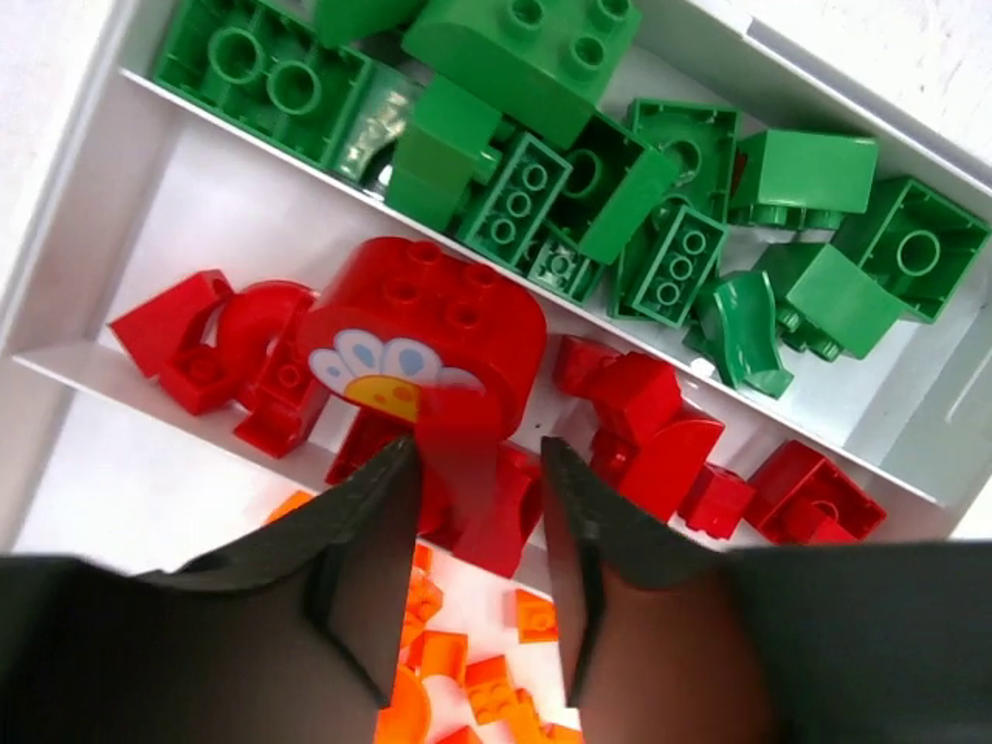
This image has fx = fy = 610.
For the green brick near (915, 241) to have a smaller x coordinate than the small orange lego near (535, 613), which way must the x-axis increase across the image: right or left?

left

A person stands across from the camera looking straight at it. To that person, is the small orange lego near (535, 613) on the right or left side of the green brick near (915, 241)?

right

